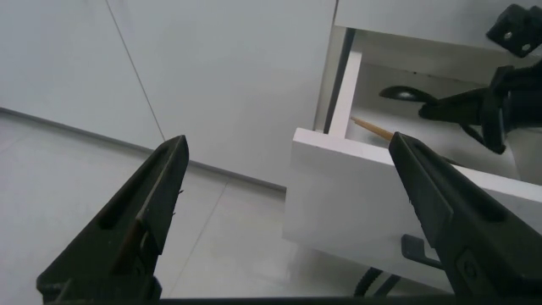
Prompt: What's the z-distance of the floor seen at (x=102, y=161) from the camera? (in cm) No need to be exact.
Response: Roughly 87 centimeters

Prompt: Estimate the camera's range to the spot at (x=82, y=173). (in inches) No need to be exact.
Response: Roughly 33 inches

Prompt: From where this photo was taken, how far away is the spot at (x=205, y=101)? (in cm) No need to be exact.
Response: Roughly 56 centimeters

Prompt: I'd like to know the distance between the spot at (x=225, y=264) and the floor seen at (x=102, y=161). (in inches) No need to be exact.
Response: Roughly 20 inches

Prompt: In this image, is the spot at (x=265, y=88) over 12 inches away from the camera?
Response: Yes

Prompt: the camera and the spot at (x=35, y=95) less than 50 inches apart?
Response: Yes

